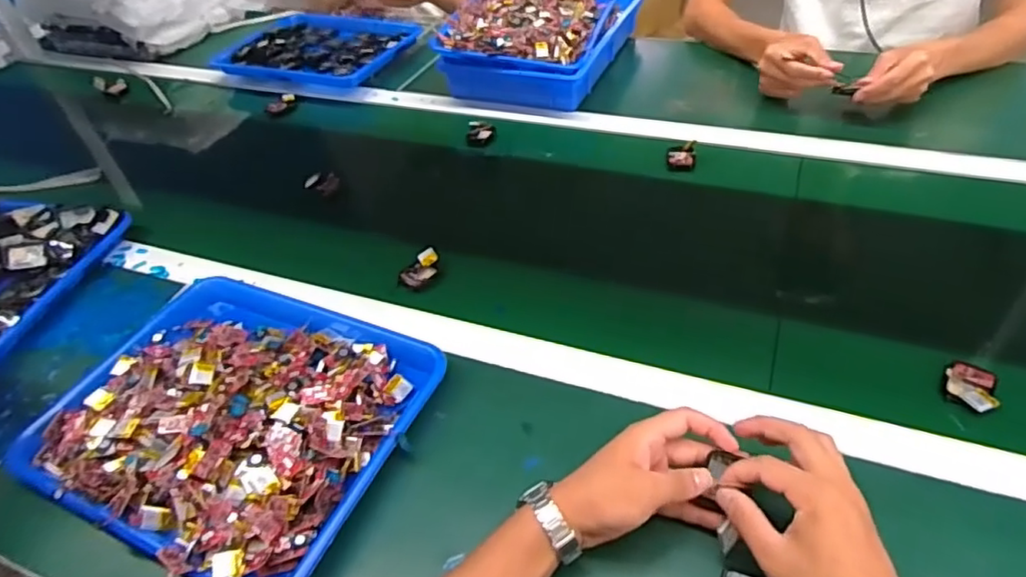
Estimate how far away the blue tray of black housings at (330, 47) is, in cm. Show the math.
Endpoints: (211, 64), (423, 31)
True size ≈ 40.8 cm
Size in pixels = √((423 − 211)² + (64 − 31)²) = 215 px
Focal length ≈ 610 px
Depth = focal length × true size / size in pixels = 610 × 40.8 / 215 = 115.8 cm
